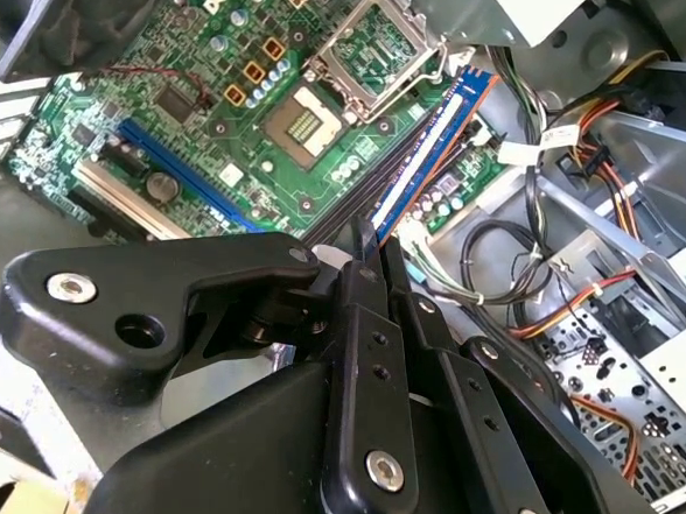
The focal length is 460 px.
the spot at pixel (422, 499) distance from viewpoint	6.7 cm
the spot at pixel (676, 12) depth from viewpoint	25.1 cm
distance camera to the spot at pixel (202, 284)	8.6 cm
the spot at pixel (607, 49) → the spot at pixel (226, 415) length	33.1 cm
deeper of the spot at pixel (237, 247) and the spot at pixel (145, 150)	The spot at pixel (145, 150)
